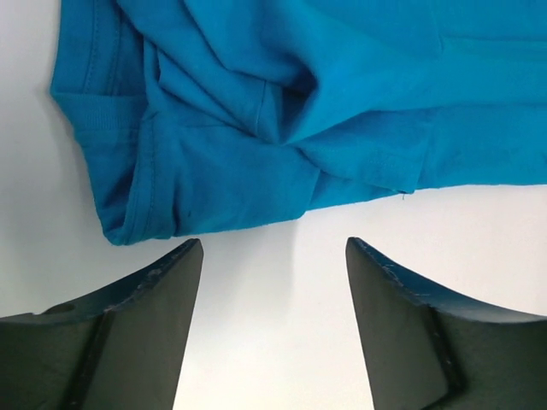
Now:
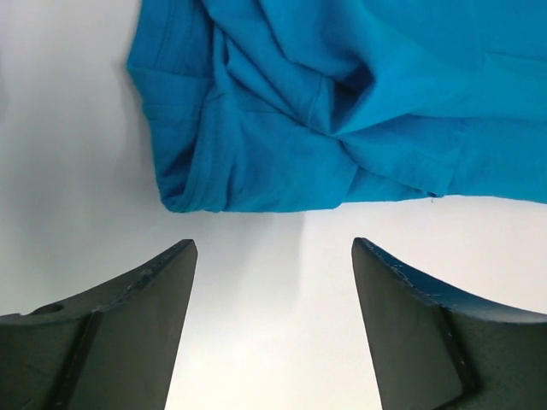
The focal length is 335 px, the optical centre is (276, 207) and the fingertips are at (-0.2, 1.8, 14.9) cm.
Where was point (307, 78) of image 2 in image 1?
[249, 86]
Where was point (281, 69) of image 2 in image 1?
[219, 79]
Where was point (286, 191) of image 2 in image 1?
[242, 207]
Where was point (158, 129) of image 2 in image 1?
[92, 157]
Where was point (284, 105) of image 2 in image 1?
[228, 117]
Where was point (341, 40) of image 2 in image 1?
[278, 42]
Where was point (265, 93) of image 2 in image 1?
[206, 106]
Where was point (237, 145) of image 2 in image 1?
[179, 166]
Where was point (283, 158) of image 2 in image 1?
[234, 173]
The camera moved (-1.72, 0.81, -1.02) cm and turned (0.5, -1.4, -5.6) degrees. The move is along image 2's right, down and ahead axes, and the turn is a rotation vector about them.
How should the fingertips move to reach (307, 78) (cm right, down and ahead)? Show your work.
In image 1: (249, 86)
Lens distortion: small
Without the rotation = (249, 86) rotated by (-0.5, 1.4, 5.6) degrees = (269, 88)
Shift in x = 269 - 307 = -38 px
Pixels from centre = 269 - 276 = -7 px
Depth = (focal length × move right - pixels from centre × move ahead) / shift = (335 × (-1.72) - (-7) × (-1.02)) / (-38) = (-576.2 - 7.14) / (-38) = -583.34 / (-38) = 15.4 cm
Right of the camera = (x - centre x) × depth / focal length = (307 - 276) × 15.4 / 335 = 1.4 cm
Down from the camera = (y - centre y) × depth / focal length = (78 - 207) × 15.4 / 335 = -5.9 cm
From the fingertips = (right, down, depth) - fingertips = (1.4, -5.9, 15.4) - (-0.2, 1.8, 14.9) = (1.6, -7.7, 0.5) cm
Would the fingertips close on that exact spot? no
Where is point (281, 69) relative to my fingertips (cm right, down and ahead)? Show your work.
In image 1: (219, 79)
Lens distortion: small
Without the rotation = (219, 79) rotated by (-0.5, 1.4, 5.6) degrees = (240, 78)
Shift in x = 240 - 281 = -41 px
Pixels from centre = 240 - 276 = -36 px
Depth = (focal length × move right - pixels from centre × move ahead) / shift = (335 × (-1.72) - (-36) × (-1.02)) / (-41) = (-576.2 - 36.72) / (-41) = -612.92 / (-41) = 14.9 cm
Right of the camera = (x - centre x) × depth / focal length = (281 - 276) × 14.9 / 335 = 0.2 cm
Down from the camera = (y - centre y) × depth / focal length = (69 - 207) × 14.9 / 335 = -6.1 cm
From the fingertips = (right, down, depth) - fingertips = (0.2, -6.1, 14.9) - (-0.2, 1.8, 14.9) = (0.4, -7.9, 0.0) cm
Would the fingertips close on that exact spot? no
